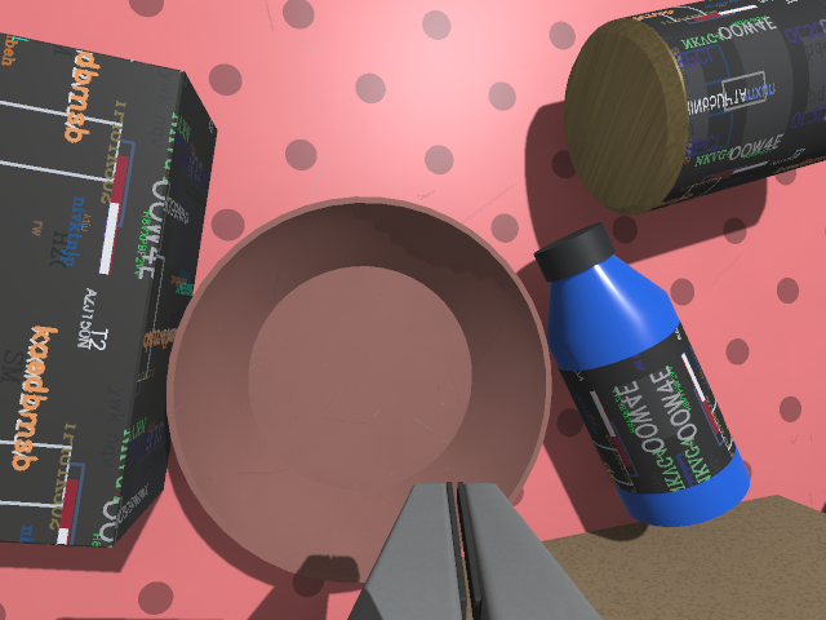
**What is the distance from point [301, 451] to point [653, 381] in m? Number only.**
0.141

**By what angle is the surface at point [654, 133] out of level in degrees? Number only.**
90

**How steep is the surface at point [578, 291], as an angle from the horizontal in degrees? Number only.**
50

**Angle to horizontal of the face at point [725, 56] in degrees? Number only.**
8

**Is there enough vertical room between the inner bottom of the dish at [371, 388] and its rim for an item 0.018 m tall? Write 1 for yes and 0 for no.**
1

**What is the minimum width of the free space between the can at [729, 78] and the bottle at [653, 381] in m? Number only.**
0.010

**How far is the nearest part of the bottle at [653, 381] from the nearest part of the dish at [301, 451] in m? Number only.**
0.009

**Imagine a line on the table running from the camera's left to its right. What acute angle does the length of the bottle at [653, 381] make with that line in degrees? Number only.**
63

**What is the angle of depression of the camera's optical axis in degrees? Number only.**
80

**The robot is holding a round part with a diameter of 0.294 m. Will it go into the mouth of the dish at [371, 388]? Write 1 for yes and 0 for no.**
0

